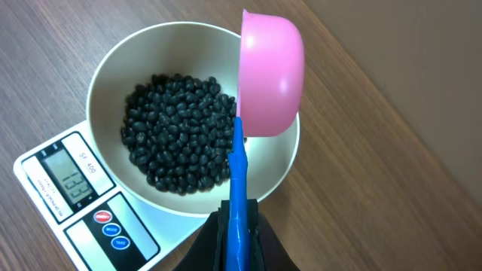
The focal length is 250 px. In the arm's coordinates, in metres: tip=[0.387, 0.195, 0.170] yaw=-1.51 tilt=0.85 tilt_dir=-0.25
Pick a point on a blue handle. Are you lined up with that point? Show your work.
Blue handle: pixel (238, 234)
Where the gripper would land if lowered straight down: (184, 227)
Gap right in the picture ≈ -0.007 m, after correcting for the viewing angle (in raw pixels, the point is right of the landing spot)
Gap up in the picture ≈ -0.004 m
Picture right, in the arm's axes = (cos(yaw), sin(yaw)) = (cos(-1.51), sin(-1.51)) = (0.061, -0.998)
Picture up, in the arm's axes = (-sin(yaw), cos(yaw)) = (0.998, 0.061)
Move = gap right · picture right + gap up · picture up = -0.007 · (0.061, -0.998) + (-0.004) · (0.998, 0.061) = (-0.004, 0.007) m
Target = tip + move = (0.387, 0.195) + (-0.004, 0.007) = (0.383, 0.202) m
Length of the move = √((-0.004)² + 0.007²) = 0.008 m
Lined up (within 0.02 m)? 0.008 < 0.02, so yes
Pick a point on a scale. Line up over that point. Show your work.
Scale: pixel (117, 234)
Where the gripper would land if lowered straight down: (184, 227)
Gap right in the picture ≈ -0.059 m
Gap up in the picture ≈ -0.007 m
Picture right, in the arm's axes = (cos(yaw), sin(yaw)) = (cos(-1.51), sin(-1.51)) = (0.061, -0.998)
Picture up, in the arm's axes = (-sin(yaw), cos(yaw)) = (0.998, 0.061)
Move = gap right · picture right + gap up · picture up = -0.059 · (0.061, -0.998) + (-0.007) · (0.998, 0.061) = (-0.011, 0.058) m
Target = tip + move = (0.387, 0.195) + (-0.011, 0.058) = (0.376, 0.253) m
Length of the move = √((-0.011)² + 0.058²) = 0.059 m
Lined up to begin with (within 0.02 m)? 0.059 ≥ 0.02, so no
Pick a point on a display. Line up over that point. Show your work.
Display: pixel (71, 180)
Where the gripper would land if lowered straight down: (184, 227)
Gap right in the picture ≈ -0.106 m
Gap up in the picture ≈ 0.039 m
Picture right, in the arm's axes = (cos(yaw), sin(yaw)) = (cos(-1.51), sin(-1.51)) = (0.061, -0.998)
Picture up, in the arm's axes = (-sin(yaw), cos(yaw)) = (0.998, 0.061)
Move = gap right · picture right + gap up · picture up = -0.106 · (0.061, -0.998) + 0.039 · (0.998, 0.061) = (0.032, 0.108) m
Target = tip + move = (0.387, 0.195) + (0.032, 0.108) = (0.419, 0.303) m
Length of the move = √(0.032² + 0.108²) = 0.113 m
Lined up to begin with (within 0.02 m)? 0.113 ≥ 0.02, so no
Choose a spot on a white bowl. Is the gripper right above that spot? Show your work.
White bowl: pixel (186, 48)
Where the gripper would land if lowered straight down: (184, 227)
Gap right in the picture ≈ -0.020 m
Gap up in the picture ≈ 0.161 m
Picture right, in the arm's axes = (cos(yaw), sin(yaw)) = (cos(-1.51), sin(-1.51)) = (0.061, -0.998)
Picture up, in the arm's axes = (-sin(yaw), cos(yaw)) = (0.998, 0.061)
Move = gap right · picture right + gap up · picture up = -0.020 · (0.061, -0.998) + 0.161 · (0.998, 0.061) = (0.159, 0.030) m
Target = tip + move = (0.387, 0.195) + (0.159, 0.030) = (0.546, 0.225) m
Length of the move = √(0.159² + 0.030²) = 0.162 m
Lined up (within 0.02 m)? 0.162 ≥ 0.02, so no
